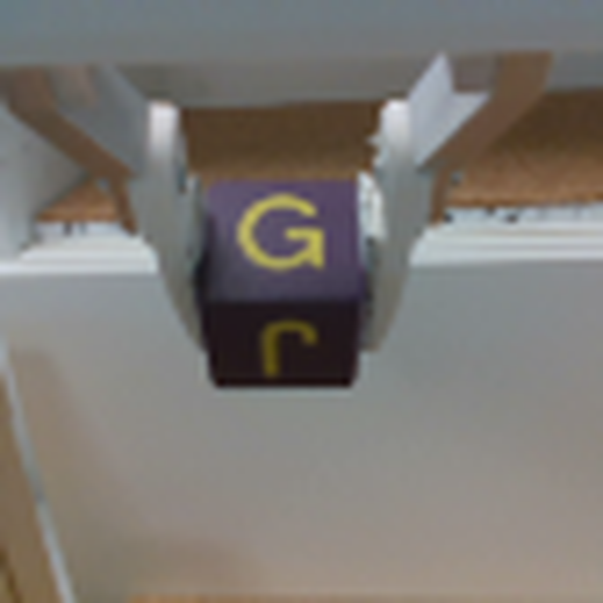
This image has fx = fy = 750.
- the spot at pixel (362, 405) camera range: 0.429 meters
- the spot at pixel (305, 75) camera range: 0.706 meters
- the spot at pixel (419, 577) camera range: 0.489 meters
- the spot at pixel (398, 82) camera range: 0.696 meters
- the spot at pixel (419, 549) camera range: 0.478 meters
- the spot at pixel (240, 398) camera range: 0.440 meters
